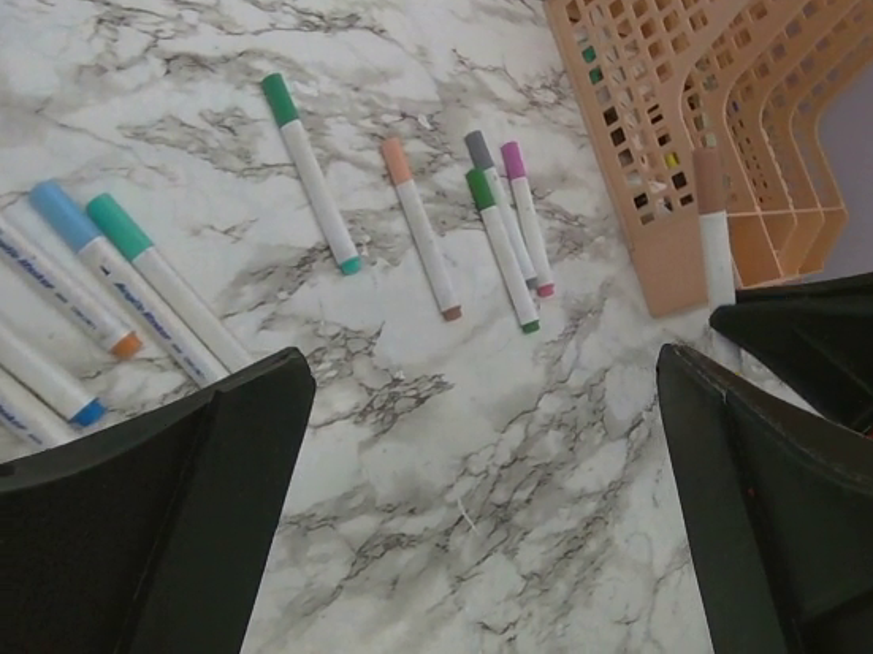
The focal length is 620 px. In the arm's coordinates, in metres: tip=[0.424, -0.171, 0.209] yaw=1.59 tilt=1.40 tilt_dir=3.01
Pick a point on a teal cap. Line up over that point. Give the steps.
Teal cap: pixel (103, 209)
Going straight down, the gripper lands at: (215, 470)
Gap right in the image ≈ -0.073 m
Gap up in the image ≈ 0.102 m
Image right, in the arm's axes = (cos(yaw), sin(yaw)) = (cos(1.59), sin(1.59)) = (-0.019, 1.000)
Image up, in the arm's axes = (-sin(yaw), cos(yaw)) = (-1.000, -0.019)
Move = gap right * image right + gap up * image up = -0.073 * (-0.019, 1.000) + 0.102 * (-1.000, -0.019) = (-0.101, -0.075) m
Target = tip + move = (0.424, -0.171) + (-0.101, -0.075) = (0.323, -0.246) m
Length of the move = sqrt((-0.101)^2 + (-0.075)^2) = 0.126 m
Lined up to begin with (within 0.02 m)? 0.126 >= 0.02, so no
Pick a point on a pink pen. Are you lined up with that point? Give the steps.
Pink pen: pixel (512, 154)
Going straight down, the gripper lands at: (215, 470)
Gap right in the image ≈ 0.164 m
Gap up in the image ≈ 0.253 m
Image right, in the arm's axes = (cos(yaw), sin(yaw)) = (cos(1.59), sin(1.59)) = (-0.019, 1.000)
Image up, in the arm's axes = (-sin(yaw), cos(yaw)) = (-1.000, -0.019)
Move = gap right * image right + gap up * image up = 0.164 * (-0.019, 1.000) + 0.253 * (-1.000, -0.019) = (-0.256, 0.159) m
Target = tip + move = (0.424, -0.171) + (-0.256, 0.159) = (0.168, -0.012) m
Length of the move = sqrt((-0.256)^2 + 0.159^2) = 0.301 m
Lined up (within 0.02 m)? 0.301 >= 0.02, so no
